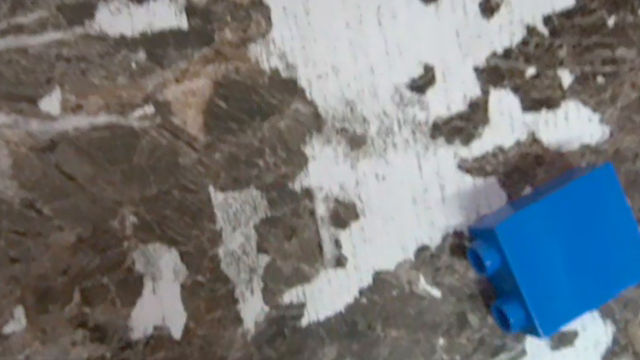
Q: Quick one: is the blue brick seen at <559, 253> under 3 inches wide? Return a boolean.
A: True
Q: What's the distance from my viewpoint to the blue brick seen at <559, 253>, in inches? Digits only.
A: 6.6
